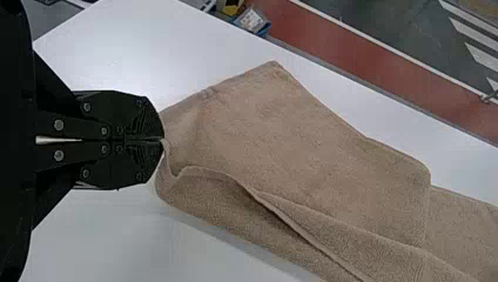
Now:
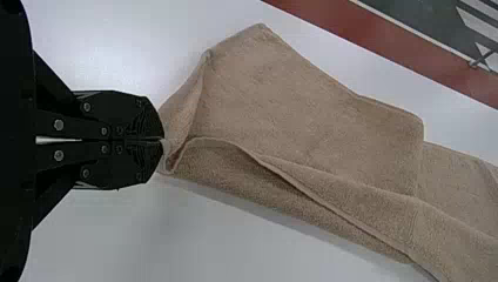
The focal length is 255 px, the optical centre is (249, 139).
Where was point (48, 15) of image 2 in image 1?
[68, 57]
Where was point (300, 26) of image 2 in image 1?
[309, 67]
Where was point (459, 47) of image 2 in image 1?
[470, 81]
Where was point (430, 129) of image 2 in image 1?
[443, 175]
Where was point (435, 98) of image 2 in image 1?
[447, 141]
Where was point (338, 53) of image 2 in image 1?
[348, 94]
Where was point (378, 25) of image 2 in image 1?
[387, 58]
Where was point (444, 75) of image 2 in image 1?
[455, 109]
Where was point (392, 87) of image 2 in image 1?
[403, 130]
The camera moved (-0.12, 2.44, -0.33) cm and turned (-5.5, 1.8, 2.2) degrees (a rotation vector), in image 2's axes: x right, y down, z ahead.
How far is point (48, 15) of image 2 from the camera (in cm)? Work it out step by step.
Match in image 1: (68, 57)
Lens distortion: small
Without the rotation = (68, 57) rotated by (5.5, -1.8, -2.2) degrees = (45, 34)
Shift in y = 34 − 15 = 19 px
Pixels from centre = 34 − 139 = -105 px
Depth = (focal length × move down − pixels from centre × move ahead) ÷ shift = (255 × 2.44 − (-105) × (-0.33)) ÷ 19 = (622.2 − 34.65) ÷ 19 = 587.55 ÷ 19 = 30.9 cm
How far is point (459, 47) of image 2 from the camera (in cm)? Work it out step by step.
Match in image 1: (470, 81)
Lens distortion: small
Without the rotation = (470, 81) rotated by (5.5, -1.8, -2.2) degrees = (459, 48)
Shift in y = 48 − 47 = 1 px, too small to triangulate
Depth by eye ≈ 293.5 cm
